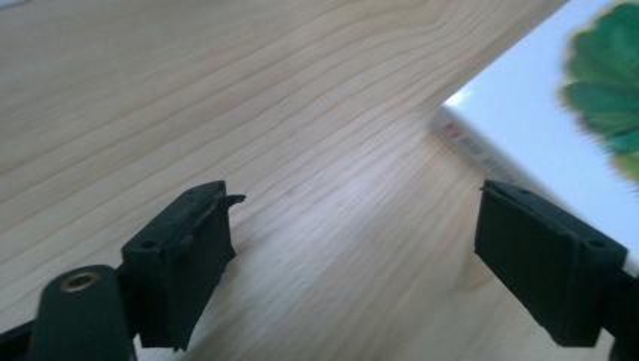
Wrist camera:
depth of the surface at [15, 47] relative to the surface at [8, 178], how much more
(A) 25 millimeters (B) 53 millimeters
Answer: A
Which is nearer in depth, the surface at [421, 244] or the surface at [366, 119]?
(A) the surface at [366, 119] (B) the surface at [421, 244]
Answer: B
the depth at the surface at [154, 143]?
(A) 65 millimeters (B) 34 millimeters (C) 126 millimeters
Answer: C
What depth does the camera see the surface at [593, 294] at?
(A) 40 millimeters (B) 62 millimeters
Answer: B
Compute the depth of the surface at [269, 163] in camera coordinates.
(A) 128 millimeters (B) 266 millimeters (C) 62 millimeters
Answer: A
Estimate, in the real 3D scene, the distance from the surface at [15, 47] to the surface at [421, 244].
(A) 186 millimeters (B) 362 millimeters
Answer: A
